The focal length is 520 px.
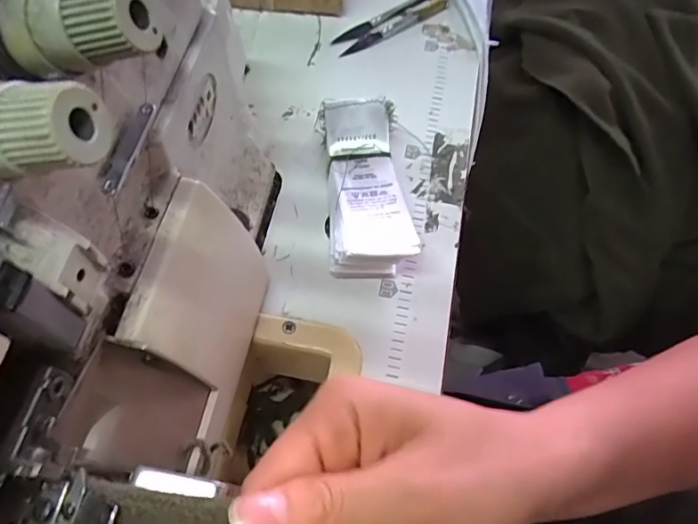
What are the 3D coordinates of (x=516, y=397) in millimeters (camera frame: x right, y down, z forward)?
(143, 115, 445)

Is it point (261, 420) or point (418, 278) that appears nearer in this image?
point (418, 278)

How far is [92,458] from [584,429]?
18.3 cm

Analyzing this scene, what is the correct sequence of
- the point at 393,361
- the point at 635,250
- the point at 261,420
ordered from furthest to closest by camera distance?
the point at 635,250
the point at 261,420
the point at 393,361

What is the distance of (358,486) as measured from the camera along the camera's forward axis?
16.1 cm

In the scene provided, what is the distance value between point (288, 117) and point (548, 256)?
402 millimetres

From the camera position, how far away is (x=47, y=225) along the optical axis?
0.472 feet

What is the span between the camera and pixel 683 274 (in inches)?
24.29

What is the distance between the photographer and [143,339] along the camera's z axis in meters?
0.187

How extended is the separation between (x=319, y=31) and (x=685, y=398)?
12.99 inches

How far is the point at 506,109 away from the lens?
614 millimetres

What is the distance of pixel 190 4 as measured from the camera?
0.217m

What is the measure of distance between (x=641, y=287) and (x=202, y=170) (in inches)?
22.69

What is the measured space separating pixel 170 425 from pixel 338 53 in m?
0.283

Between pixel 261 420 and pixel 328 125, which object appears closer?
pixel 328 125

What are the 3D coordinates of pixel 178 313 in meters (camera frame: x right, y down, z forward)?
(-0.066, 0.020, 0.202)

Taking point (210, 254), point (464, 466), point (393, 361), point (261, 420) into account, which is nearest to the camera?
point (464, 466)

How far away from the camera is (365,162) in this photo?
0.314 m

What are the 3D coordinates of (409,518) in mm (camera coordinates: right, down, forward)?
(18, 78, 159)

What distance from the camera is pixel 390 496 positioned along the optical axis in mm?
159

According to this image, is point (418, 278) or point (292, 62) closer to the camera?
point (418, 278)

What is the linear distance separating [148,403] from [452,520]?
121 mm

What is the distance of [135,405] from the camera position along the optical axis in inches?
7.81
